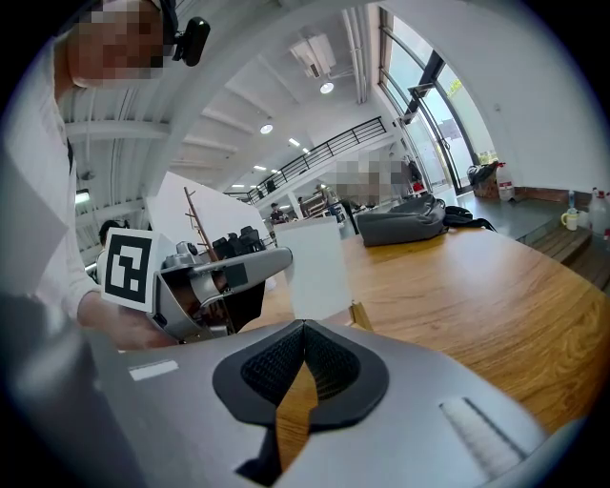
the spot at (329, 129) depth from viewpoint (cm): 486.8
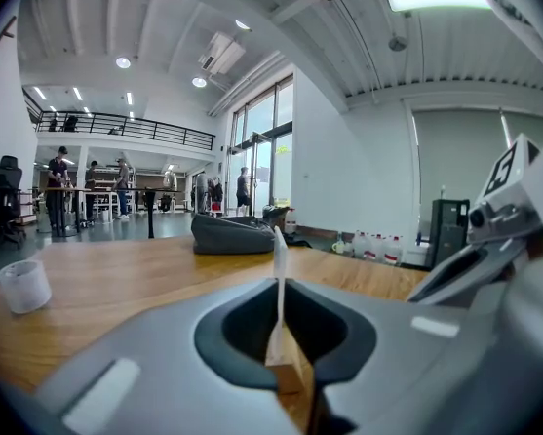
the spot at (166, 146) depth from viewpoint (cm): 443.8
